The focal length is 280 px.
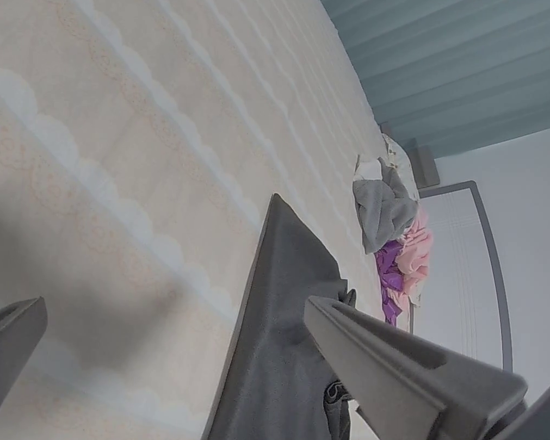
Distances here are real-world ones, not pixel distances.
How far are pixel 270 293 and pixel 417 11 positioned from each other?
1647mm

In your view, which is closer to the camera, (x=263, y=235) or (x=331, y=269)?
(x=263, y=235)

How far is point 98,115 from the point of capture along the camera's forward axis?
0.117m

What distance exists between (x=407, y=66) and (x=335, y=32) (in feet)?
2.083

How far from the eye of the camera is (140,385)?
12.6cm

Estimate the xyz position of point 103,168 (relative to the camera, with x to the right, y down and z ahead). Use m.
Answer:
(-0.083, -0.024, 0.119)

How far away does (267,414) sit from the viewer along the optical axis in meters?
0.205

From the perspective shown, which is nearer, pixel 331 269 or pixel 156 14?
pixel 156 14

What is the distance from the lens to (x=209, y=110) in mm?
201

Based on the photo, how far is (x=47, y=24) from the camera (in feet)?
0.289

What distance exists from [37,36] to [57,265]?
11.4 cm

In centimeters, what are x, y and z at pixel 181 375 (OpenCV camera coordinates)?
(-4.8, 9.2, 15.2)

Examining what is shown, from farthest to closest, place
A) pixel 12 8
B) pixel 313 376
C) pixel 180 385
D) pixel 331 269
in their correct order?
pixel 331 269, pixel 313 376, pixel 180 385, pixel 12 8

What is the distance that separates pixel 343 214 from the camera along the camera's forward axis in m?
0.480

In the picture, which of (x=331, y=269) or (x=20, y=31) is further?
(x=331, y=269)

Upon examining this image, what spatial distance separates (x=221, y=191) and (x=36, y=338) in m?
0.151

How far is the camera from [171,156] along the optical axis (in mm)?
161

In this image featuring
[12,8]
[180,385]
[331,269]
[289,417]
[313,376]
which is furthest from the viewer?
[331,269]

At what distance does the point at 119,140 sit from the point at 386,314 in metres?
0.779

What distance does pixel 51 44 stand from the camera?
0.092m

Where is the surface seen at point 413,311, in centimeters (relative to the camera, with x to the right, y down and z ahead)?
(65.7, 42.8, 132.9)

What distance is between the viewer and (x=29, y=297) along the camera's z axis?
83mm

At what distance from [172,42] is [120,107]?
8.3 cm
